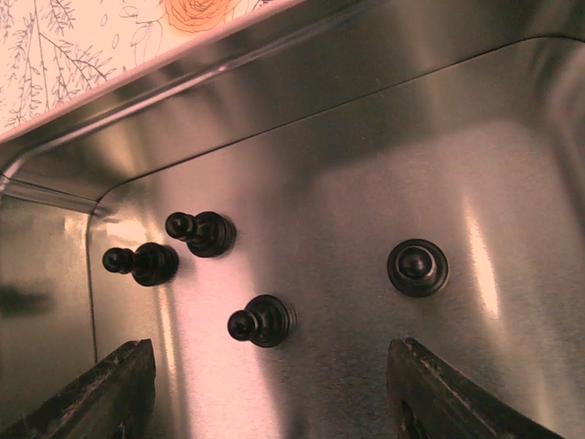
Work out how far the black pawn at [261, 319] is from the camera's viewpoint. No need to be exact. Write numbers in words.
four inches
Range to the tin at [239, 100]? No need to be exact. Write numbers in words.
four inches
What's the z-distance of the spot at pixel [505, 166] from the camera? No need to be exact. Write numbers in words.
four inches
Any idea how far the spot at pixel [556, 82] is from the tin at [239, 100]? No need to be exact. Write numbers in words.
three inches
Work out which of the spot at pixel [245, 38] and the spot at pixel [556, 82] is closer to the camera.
the spot at pixel [245, 38]
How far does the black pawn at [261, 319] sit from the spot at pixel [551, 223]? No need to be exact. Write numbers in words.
three inches
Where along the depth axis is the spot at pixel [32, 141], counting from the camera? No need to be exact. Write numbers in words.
four inches
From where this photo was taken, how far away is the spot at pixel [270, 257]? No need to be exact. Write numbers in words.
five inches
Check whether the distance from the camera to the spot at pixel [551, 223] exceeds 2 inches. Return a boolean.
true
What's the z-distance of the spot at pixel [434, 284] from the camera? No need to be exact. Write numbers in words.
four inches
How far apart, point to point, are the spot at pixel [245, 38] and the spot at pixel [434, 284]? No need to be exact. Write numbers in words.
three inches
